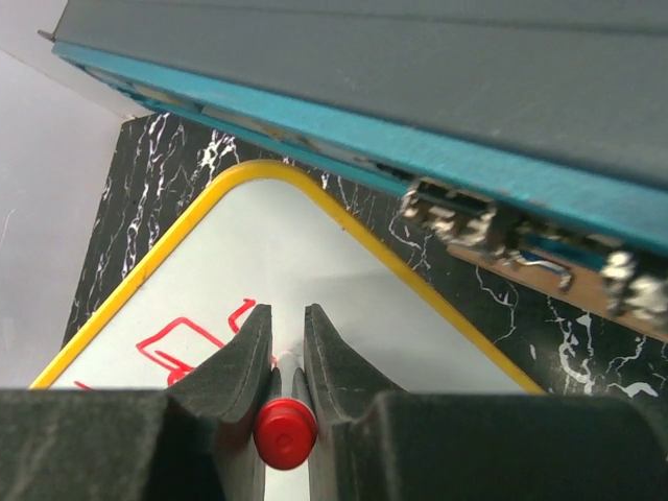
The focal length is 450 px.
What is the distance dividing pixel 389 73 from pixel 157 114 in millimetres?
708

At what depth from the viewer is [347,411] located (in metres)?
0.067

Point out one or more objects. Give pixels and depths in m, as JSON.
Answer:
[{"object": "red-capped marker", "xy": [285, 430], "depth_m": 0.082}]

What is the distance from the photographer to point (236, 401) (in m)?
0.072

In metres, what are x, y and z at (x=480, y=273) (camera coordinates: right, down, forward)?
(0.114, 0.019, 0.366)

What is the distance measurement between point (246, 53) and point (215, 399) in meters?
0.064

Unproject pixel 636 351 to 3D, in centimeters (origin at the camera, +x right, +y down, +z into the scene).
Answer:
(19.1, 6.4, 30.2)

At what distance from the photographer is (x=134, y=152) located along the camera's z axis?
692 millimetres

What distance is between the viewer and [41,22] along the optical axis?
53.5cm

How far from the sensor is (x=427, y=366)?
0.204m

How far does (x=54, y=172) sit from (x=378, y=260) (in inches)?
27.05

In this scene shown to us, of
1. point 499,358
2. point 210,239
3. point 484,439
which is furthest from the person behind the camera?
point 499,358

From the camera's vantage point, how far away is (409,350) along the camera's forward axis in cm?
19.9

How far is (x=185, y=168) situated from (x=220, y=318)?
478 mm

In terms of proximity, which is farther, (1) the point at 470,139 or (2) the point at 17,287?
(2) the point at 17,287

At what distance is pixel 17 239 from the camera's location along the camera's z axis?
0.635 m

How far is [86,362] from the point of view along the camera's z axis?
0.177 m

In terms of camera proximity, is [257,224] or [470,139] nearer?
[470,139]
